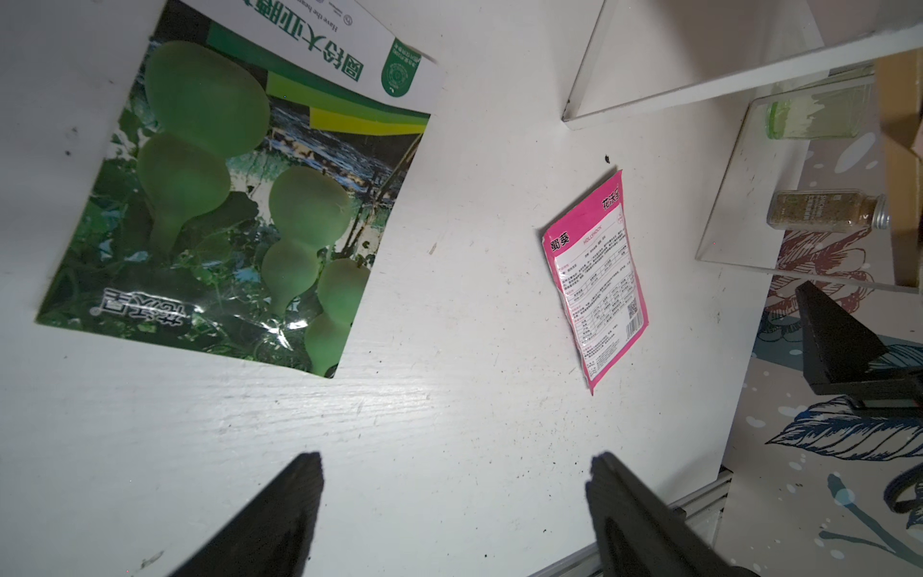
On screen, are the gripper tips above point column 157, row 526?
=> Yes.
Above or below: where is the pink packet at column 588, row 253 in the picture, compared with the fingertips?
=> In the picture, the pink packet at column 588, row 253 is above the fingertips.
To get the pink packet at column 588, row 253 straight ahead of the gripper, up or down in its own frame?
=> For pointing at the pink packet at column 588, row 253, the required vertical shift in the gripper's own frame is down.
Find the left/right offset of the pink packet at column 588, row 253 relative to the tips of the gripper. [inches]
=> Roughly 4.6 in right for the pink packet at column 588, row 253.
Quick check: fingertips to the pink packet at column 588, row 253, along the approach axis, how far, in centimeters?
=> 20.5 cm forward.
